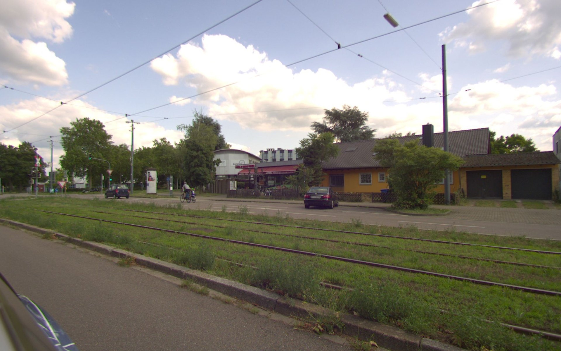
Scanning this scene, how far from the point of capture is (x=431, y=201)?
17917 mm

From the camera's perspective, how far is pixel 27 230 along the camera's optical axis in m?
9.28

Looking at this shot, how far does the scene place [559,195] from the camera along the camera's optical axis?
20604mm

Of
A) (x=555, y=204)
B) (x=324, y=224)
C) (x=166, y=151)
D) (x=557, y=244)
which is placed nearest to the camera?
(x=557, y=244)

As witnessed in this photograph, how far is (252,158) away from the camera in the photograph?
7295 centimetres

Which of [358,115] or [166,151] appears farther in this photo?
[166,151]

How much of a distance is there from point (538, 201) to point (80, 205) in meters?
34.0

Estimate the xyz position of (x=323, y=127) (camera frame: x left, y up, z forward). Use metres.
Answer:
(-10.00, 9.74, 61.74)

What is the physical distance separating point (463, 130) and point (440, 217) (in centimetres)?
2514

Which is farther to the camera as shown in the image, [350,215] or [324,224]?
[350,215]

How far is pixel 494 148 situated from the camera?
38735mm

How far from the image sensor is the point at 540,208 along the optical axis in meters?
17.5

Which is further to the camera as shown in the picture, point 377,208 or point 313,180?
point 313,180

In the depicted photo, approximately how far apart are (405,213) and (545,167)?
46.2 feet

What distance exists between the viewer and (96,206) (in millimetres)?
20779

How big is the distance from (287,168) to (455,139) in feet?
61.7

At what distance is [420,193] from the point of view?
17431 millimetres

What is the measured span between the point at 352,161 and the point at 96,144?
64918 millimetres

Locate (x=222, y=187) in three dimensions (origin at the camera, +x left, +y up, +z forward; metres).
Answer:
(8.86, -2.03, 47.89)

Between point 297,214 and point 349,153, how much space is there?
24.3 meters

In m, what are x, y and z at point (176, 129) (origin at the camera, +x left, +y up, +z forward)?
(16.43, 7.23, 47.98)

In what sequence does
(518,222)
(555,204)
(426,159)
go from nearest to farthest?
(518,222), (426,159), (555,204)

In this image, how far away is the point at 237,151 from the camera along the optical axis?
68589 mm
